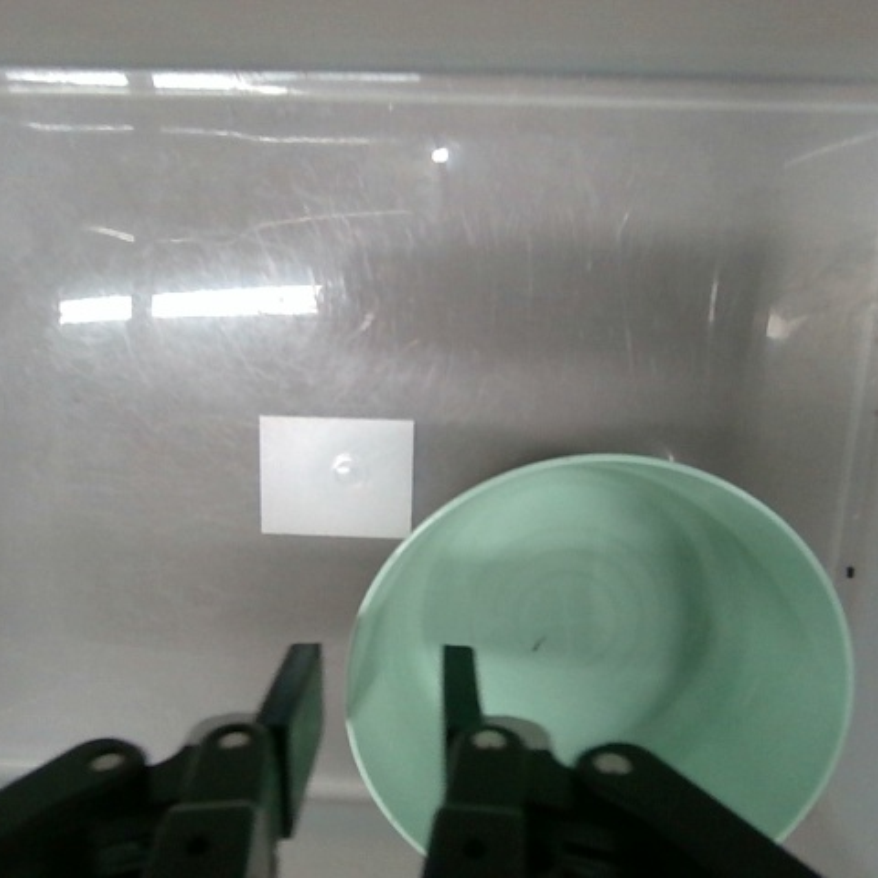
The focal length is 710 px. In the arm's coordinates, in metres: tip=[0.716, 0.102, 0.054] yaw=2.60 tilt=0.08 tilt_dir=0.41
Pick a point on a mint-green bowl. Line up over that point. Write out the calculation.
Mint-green bowl: at (639, 639)
Spot straight below the gripper: (391, 650)
Offset right in the image: about 0.074 m
Offset up in the image: about -0.005 m
Image right, in the arm's axes = (cos(yaw), sin(yaw)) = (cos(2.60), sin(2.60)) = (-0.857, 0.516)
Image up, in the arm's axes = (-sin(yaw), cos(yaw)) = (-0.516, -0.857)
Move = offset right * image right + offset up * image up = 0.074 * (-0.857, 0.516) + (-0.005) * (-0.516, -0.857) = (-0.061, 0.042) m
New position = tip + move = (0.716, 0.102) + (-0.061, 0.042) = (0.655, 0.144) m
Distance to move = sqrt((-0.061)^2 + 0.042^2) = 0.074 m
Lined up before the move (within 0.02 m)? 0.074 >= 0.02, so no
